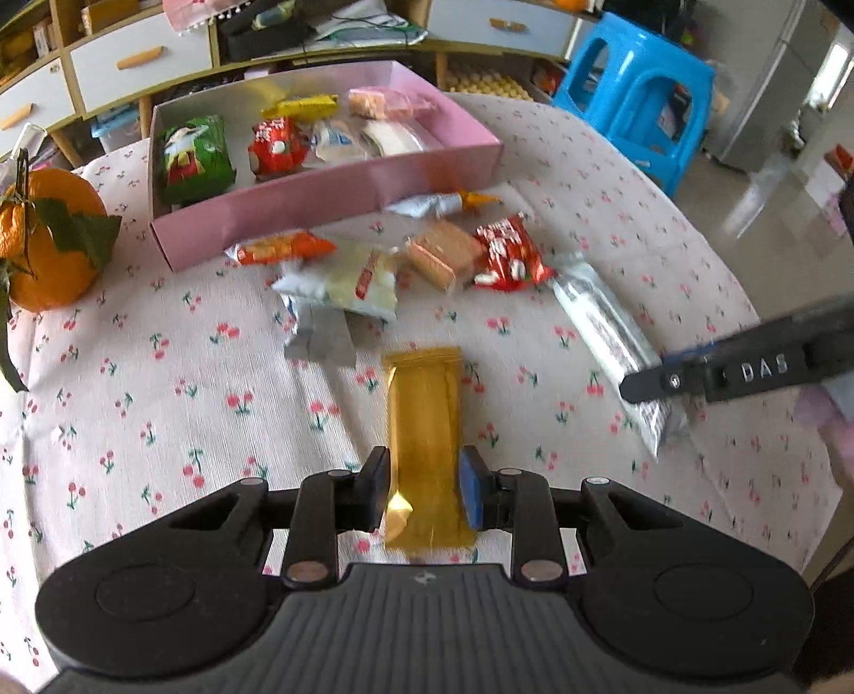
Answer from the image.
What is the distance between the camera and the white pack located at (347, 278)? Answer: That's 19.6 centimeters.
Find the depth of the red pack located at (507, 257). Answer: I'd say 22.6 centimeters.
Edge to edge, how wide is the wafer pack located at (443, 257)? Answer: roughly 4.2 centimeters
please estimate depth for the orange packet located at (283, 249) Answer: It's about 18.6 centimeters away.
Which is closest to the camera between the gold snack bar located at (425, 406) and the wafer pack located at (443, 257)? Answer: The closer one is the gold snack bar.
What's the depth of the pink box located at (331, 198) in this frame? Answer: Looks like 23.6 centimeters.
